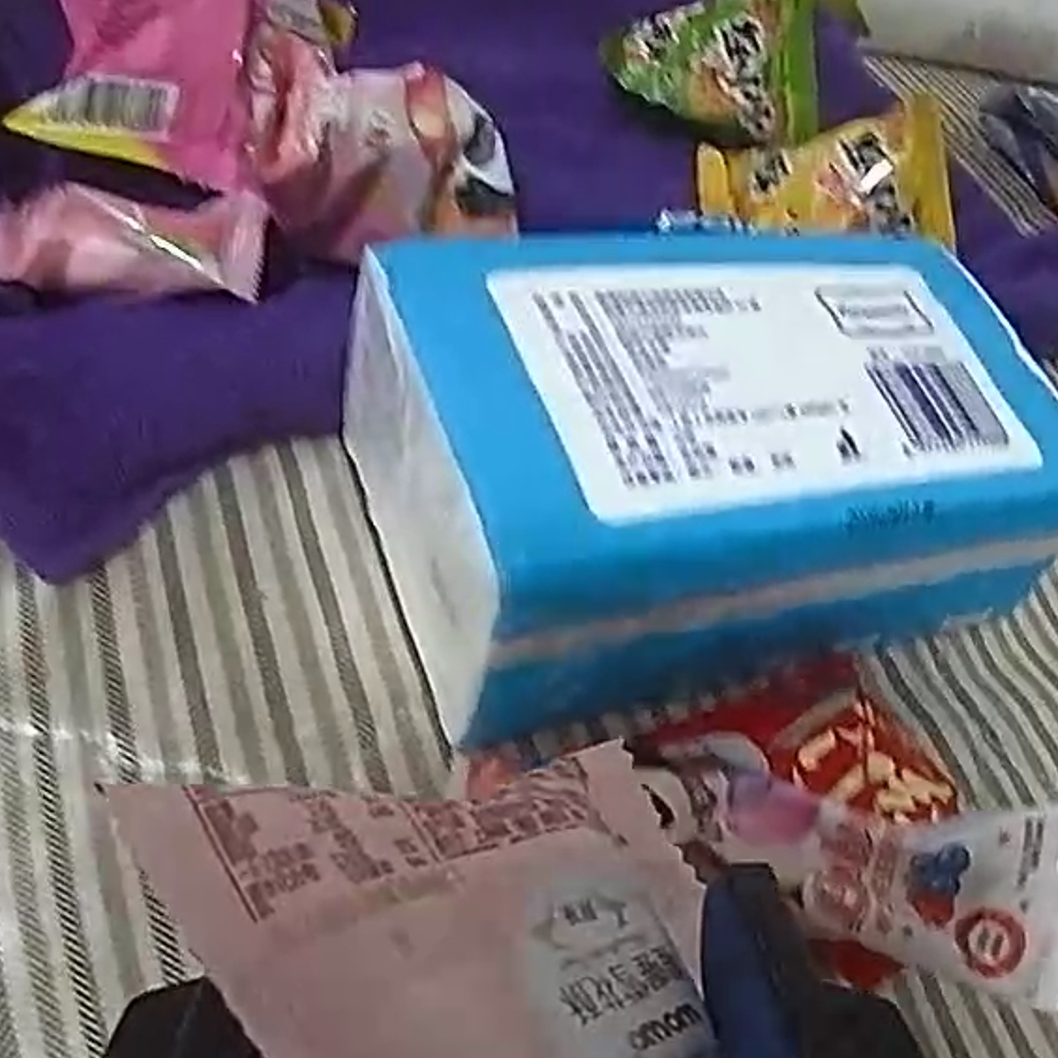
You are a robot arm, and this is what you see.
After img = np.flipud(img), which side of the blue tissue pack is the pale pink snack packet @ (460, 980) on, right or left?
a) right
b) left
b

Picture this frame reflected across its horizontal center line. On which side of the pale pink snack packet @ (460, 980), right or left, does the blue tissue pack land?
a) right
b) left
a

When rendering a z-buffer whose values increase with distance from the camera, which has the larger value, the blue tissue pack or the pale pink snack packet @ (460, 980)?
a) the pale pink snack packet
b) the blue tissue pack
b

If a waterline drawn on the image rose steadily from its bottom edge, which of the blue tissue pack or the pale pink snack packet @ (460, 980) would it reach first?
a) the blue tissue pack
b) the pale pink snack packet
b

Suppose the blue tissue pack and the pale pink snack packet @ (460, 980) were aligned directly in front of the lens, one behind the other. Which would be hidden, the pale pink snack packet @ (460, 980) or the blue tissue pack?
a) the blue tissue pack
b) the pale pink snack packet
a

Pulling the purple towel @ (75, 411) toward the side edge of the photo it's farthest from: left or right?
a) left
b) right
b

